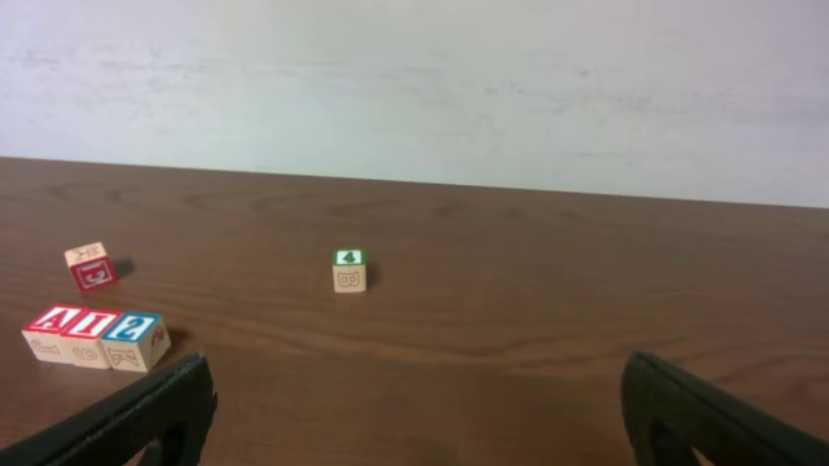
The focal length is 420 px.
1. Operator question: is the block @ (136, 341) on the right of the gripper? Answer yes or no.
No
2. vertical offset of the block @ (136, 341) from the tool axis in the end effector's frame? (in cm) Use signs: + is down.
11.9
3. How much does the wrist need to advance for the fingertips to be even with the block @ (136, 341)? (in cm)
15.9
